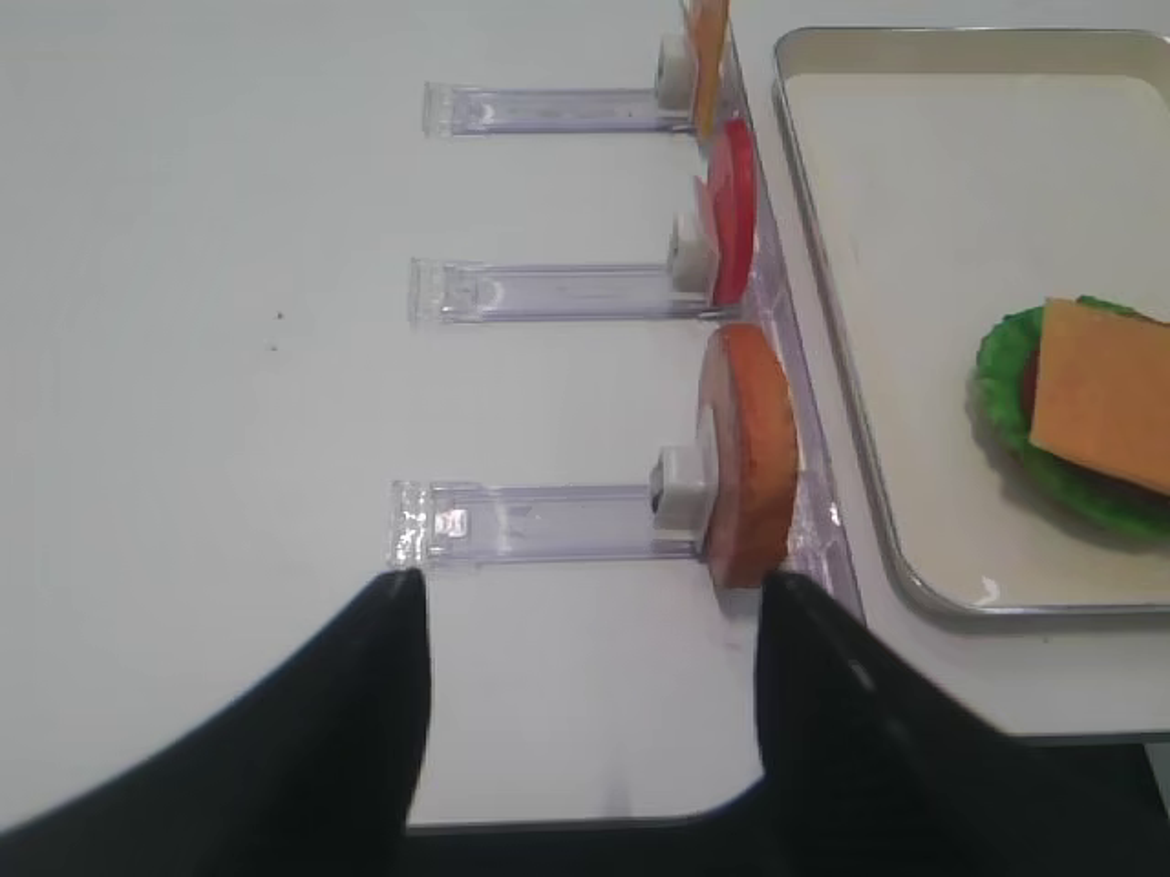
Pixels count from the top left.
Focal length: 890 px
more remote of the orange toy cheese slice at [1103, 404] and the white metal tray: The white metal tray
